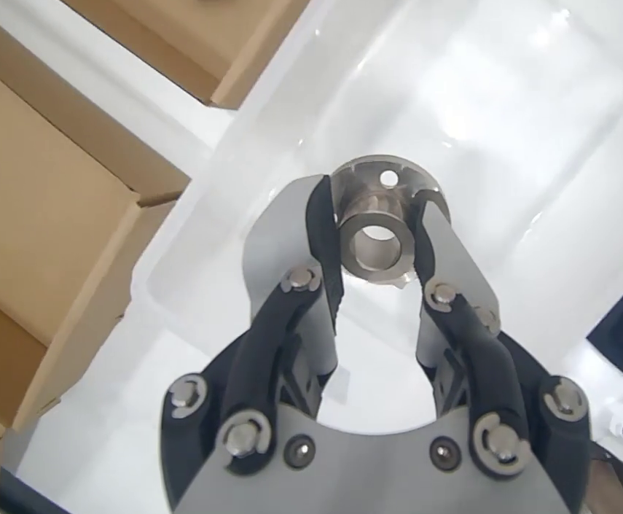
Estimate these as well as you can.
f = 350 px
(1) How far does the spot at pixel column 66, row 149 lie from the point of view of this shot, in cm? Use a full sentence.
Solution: From the lens, the spot at pixel column 66, row 149 is about 26.8 cm away.
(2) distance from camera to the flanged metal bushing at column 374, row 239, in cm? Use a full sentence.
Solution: Looking through the camera, the flanged metal bushing at column 374, row 239 is about 13.3 cm away.
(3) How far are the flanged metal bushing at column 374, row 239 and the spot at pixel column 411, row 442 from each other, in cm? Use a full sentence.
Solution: The real-world distance between the flanged metal bushing at column 374, row 239 and the spot at pixel column 411, row 442 is approximately 7.9 cm.
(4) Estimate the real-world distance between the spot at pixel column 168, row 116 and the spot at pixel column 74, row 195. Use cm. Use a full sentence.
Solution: Between the spot at pixel column 168, row 116 and the spot at pixel column 74, row 195, the distance is 9.9 cm.
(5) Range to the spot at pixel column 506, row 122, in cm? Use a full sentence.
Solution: From the viewpoint of this photo, the spot at pixel column 506, row 122 is 21.4 cm away.
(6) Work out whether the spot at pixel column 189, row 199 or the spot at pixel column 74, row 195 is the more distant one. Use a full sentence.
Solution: Depth comparison of the spot at pixel column 189, row 199 and the spot at pixel column 74, row 195: the farther is the spot at pixel column 74, row 195.
